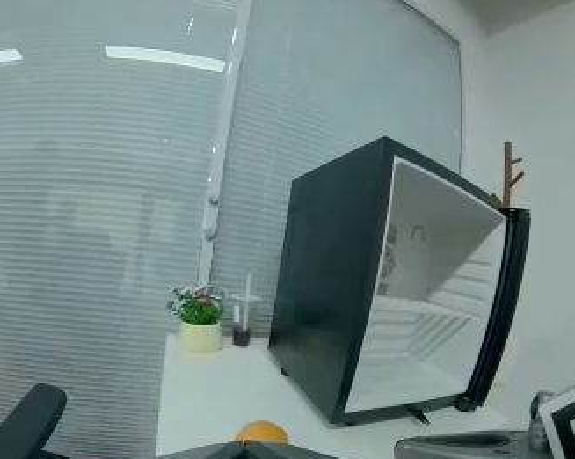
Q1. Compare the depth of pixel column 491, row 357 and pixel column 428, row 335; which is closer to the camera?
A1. pixel column 491, row 357

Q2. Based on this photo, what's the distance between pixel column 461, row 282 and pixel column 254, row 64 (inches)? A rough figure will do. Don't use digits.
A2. thirty-six inches

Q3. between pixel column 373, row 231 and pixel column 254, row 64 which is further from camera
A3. pixel column 254, row 64

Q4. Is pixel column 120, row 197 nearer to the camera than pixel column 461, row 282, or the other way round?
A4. pixel column 461, row 282

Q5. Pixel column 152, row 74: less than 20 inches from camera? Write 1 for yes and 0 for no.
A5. 0

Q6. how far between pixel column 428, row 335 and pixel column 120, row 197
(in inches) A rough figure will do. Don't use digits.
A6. thirty-eight inches

